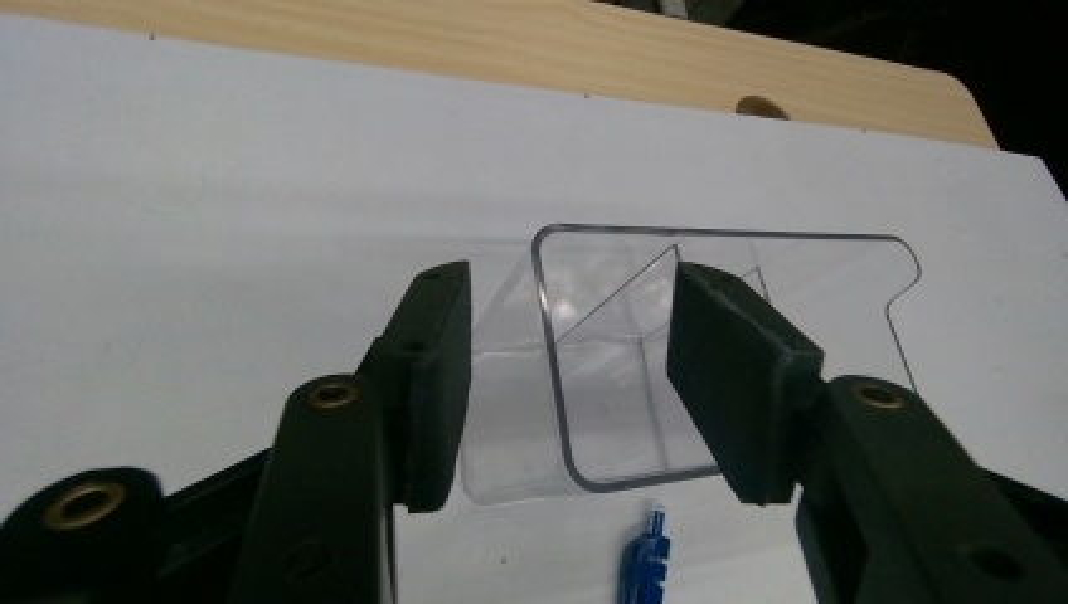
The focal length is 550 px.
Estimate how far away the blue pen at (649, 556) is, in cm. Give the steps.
Actual span ~ 1.6 cm
Edge pixels: (623, 553), (665, 559)
Apparent span = sqrt((665 - 623)**2 + (559 - 553)**2) = 42 px
Depth = focal length * actual span / apparent span = 550 * 1.6 / 42 = 21.0 cm
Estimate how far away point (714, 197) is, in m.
0.292
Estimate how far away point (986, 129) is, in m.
0.454
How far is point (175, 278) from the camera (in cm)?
19.5
